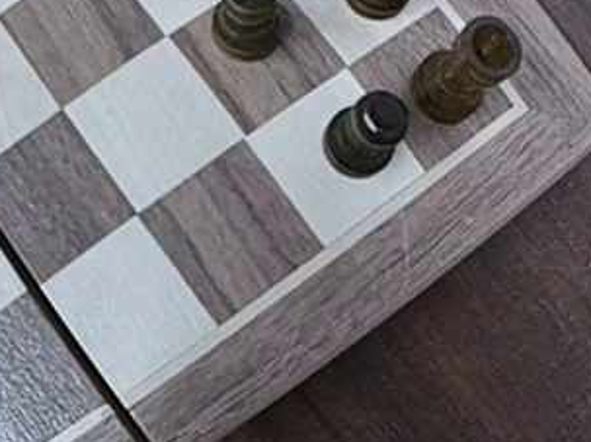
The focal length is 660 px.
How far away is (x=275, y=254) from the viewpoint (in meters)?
0.146

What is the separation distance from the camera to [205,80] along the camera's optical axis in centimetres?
14.9

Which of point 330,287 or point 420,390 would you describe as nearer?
point 330,287

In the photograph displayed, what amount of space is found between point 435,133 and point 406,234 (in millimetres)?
25

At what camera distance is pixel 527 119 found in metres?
0.158

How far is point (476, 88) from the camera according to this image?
0.138m

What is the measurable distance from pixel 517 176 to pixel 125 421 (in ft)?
0.357

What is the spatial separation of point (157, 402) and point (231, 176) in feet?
0.173

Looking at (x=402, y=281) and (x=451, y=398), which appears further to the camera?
(x=451, y=398)

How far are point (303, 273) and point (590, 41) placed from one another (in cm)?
12.2

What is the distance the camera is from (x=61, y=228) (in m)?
0.141

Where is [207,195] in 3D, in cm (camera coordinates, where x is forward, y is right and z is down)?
(14.6, -1.9, -0.6)

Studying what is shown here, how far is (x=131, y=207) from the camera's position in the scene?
0.471 feet

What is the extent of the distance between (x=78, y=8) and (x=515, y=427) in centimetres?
16.0

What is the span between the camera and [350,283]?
148mm

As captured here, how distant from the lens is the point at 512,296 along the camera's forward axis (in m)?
0.179

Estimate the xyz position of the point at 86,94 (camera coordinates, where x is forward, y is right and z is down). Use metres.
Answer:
(0.145, -0.047, -0.030)

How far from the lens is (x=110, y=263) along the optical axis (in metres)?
0.142

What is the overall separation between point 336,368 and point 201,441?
4.5 centimetres

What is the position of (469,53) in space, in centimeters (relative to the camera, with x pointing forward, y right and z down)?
(12.5, 3.5, -3.3)
